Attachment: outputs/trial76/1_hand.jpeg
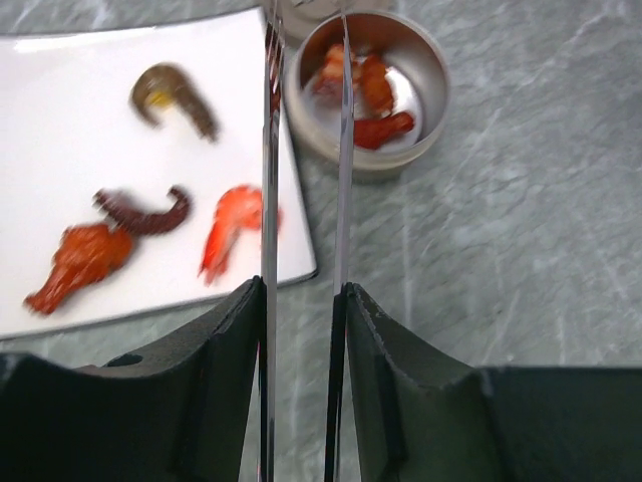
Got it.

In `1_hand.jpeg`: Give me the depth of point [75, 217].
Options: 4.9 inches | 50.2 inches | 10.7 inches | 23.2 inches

10.7 inches

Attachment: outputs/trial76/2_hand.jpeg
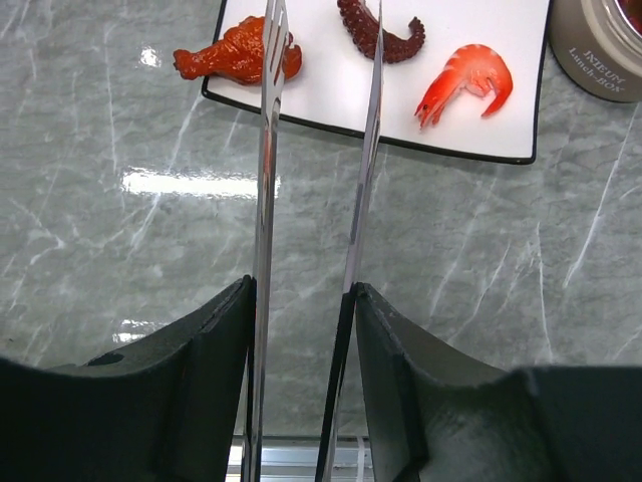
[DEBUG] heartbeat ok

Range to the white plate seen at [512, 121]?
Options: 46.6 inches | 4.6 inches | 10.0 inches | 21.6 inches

10.0 inches

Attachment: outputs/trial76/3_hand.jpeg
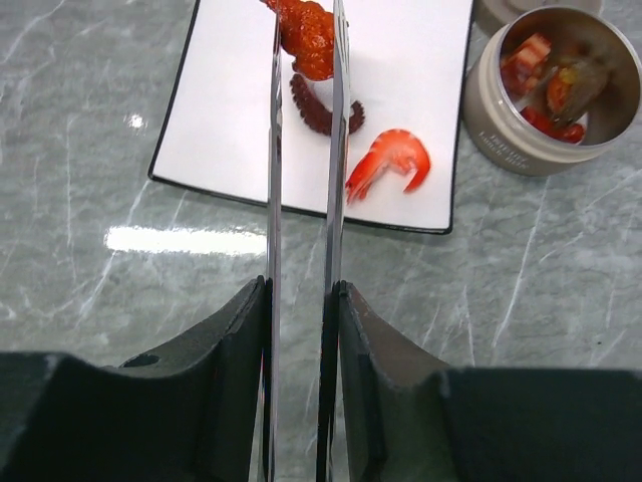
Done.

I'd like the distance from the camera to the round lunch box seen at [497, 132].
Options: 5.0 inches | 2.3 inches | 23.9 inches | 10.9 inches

10.9 inches

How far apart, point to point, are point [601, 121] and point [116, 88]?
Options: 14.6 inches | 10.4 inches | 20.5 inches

14.6 inches

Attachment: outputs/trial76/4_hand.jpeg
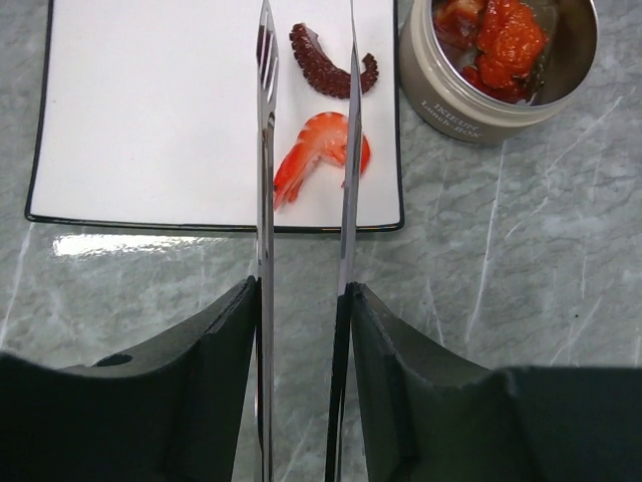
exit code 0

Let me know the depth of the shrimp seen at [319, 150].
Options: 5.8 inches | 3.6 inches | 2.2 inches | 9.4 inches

9.4 inches

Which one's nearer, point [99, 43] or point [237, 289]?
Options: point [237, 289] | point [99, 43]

point [237, 289]

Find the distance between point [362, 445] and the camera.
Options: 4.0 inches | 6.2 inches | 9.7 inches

9.7 inches

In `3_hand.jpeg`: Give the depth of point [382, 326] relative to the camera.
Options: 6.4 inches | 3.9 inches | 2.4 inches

3.9 inches

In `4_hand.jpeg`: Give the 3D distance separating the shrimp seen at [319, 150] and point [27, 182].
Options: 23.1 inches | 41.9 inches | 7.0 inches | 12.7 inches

7.0 inches

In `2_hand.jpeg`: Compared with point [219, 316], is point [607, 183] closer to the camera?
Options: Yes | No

No

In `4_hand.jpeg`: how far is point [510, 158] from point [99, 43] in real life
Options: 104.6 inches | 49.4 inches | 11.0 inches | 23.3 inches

11.0 inches

